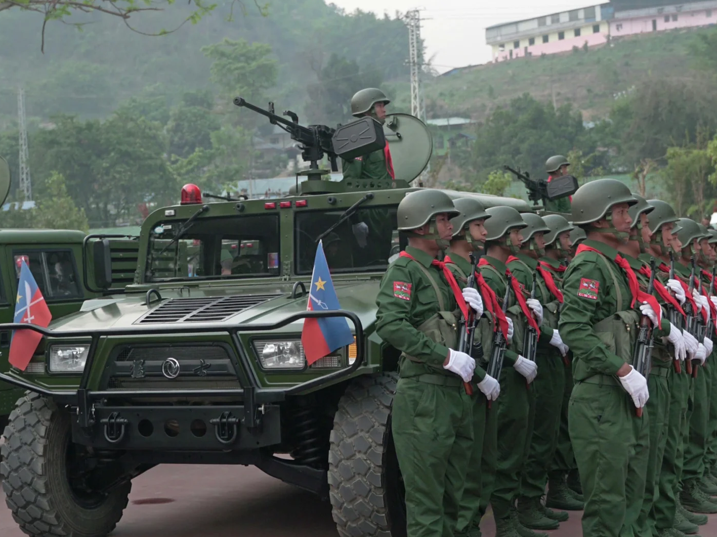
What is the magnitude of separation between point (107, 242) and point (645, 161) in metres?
73.3

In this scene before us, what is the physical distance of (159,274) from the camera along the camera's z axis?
7995mm

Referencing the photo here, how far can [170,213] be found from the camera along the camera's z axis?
7957 millimetres

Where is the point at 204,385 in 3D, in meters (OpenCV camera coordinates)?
(-0.81, 0.62, 6.34)

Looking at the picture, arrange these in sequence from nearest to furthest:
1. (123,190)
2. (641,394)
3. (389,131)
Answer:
(641,394) → (389,131) → (123,190)

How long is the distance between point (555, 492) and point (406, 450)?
8.61ft

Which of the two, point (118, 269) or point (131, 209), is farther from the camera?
point (131, 209)

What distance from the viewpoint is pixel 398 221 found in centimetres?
599

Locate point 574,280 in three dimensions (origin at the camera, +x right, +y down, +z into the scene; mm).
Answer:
(1021, 54, 5713)

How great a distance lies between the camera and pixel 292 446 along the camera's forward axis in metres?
6.58

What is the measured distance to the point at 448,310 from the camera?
5.86m

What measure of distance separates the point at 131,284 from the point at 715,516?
4038 millimetres

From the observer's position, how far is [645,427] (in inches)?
224

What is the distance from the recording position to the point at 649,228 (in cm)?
687

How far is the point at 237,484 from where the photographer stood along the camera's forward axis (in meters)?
9.09

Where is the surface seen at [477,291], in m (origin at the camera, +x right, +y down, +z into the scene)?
(0.59, 0.11, 5.94)

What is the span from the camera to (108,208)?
78.3 m

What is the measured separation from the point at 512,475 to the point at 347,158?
102 inches

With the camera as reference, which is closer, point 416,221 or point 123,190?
point 416,221

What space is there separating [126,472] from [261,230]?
1.74 m

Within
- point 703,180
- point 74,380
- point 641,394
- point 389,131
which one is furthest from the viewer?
point 703,180

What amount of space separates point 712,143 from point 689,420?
3842 cm

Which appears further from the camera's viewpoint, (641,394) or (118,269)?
(118,269)
